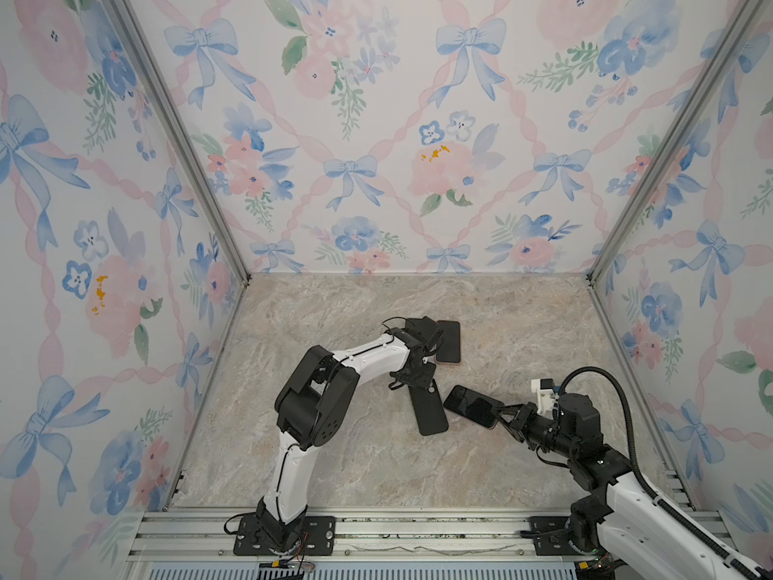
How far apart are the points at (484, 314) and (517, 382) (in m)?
0.243
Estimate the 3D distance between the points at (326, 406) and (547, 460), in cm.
44.4
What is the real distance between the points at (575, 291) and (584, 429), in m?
0.677
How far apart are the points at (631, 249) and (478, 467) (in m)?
0.782
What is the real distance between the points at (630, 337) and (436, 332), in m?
0.672
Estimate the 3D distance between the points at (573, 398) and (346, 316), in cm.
67.9
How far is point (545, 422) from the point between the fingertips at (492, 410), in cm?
12.8
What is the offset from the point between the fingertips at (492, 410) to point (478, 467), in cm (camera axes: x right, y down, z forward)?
-2.7, 13.8, 2.2
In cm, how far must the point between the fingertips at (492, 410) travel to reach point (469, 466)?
14.8
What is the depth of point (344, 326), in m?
1.102
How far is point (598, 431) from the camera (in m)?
0.644
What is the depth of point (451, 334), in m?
1.094
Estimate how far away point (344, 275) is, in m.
1.236
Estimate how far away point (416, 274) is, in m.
1.265
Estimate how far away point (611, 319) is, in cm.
118.9
